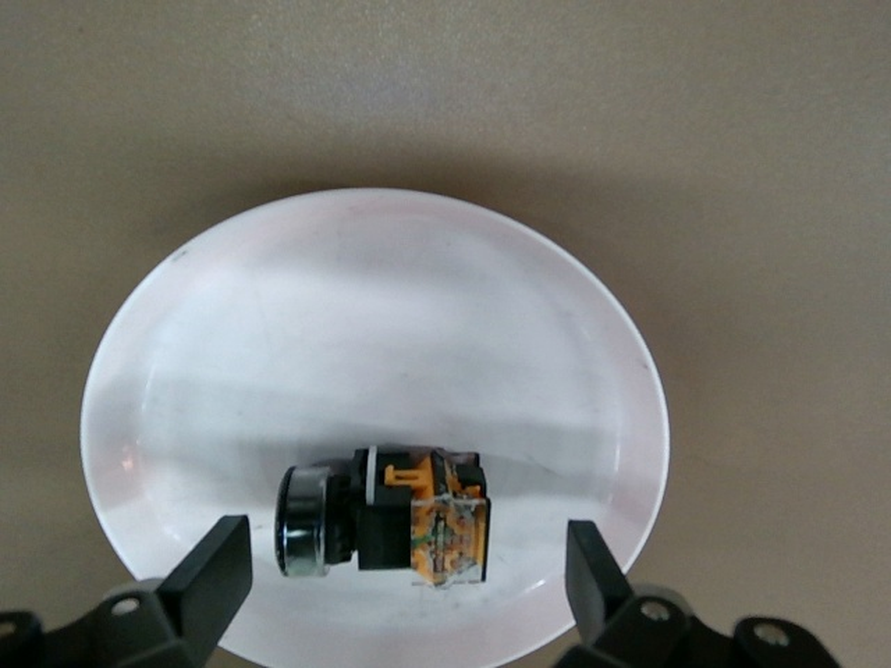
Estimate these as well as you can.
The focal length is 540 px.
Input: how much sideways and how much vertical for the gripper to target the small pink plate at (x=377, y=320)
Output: 1.2 cm to the left and 6.3 cm up, then it's aligned.
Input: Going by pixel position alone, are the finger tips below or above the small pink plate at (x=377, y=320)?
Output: In the picture, the finger tips are below the small pink plate at (x=377, y=320).
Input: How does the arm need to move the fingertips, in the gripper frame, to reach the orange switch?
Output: 0.7 cm to the left, 0.5 cm up and 0.1 cm forward from the fingertips.
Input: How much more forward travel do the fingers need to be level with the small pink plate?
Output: 1.6 cm or so.
